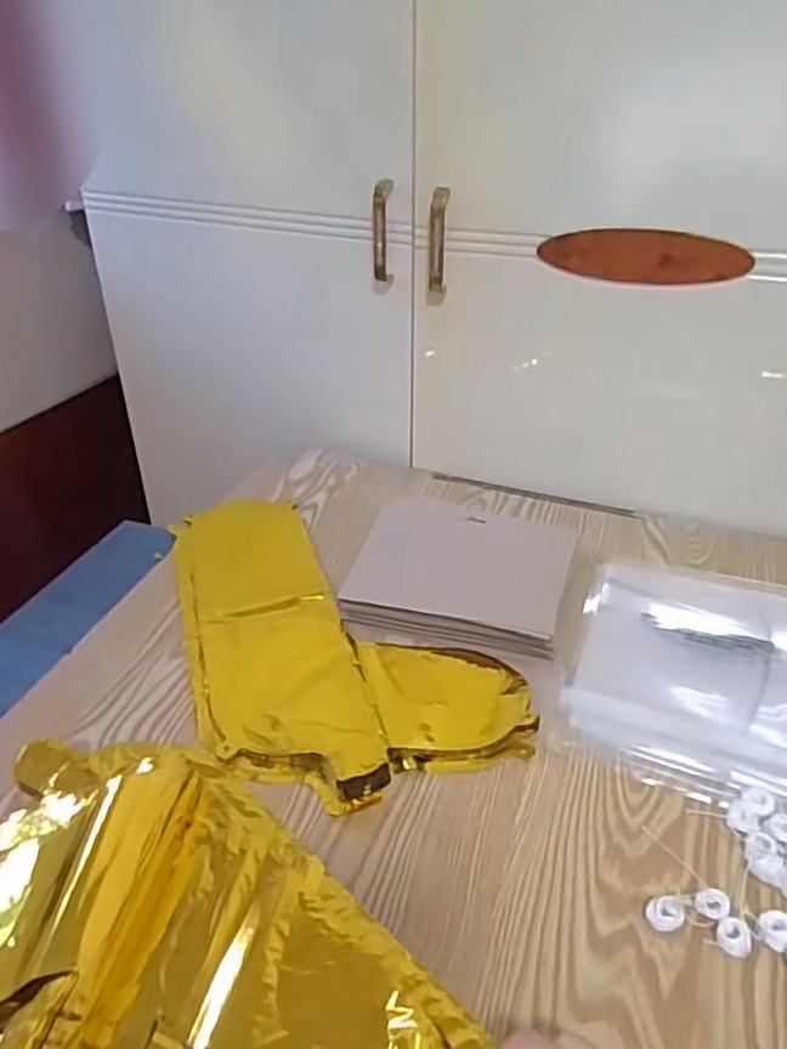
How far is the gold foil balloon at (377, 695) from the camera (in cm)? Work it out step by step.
Endpoints: (199, 513), (530, 756)
Physical size ≈ 36.9 cm
Size in the image = √((530 - 199)² + (756 - 513)²) = 411 px
Focal length ≈ 750 px
Distance from the camera = focal length × physical size / size in the image = 750 × 36.9 / 411 = 67.3 cm
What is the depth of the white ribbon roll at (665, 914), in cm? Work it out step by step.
Endpoints: (644, 913), (685, 913)
Physical size ≈ 2.5 cm
Size in the image = 685 - 644 = 41 px
Distance from the camera = focal length × physical size / size in the image = 750 × 2.5 / 41 = 45.7 cm
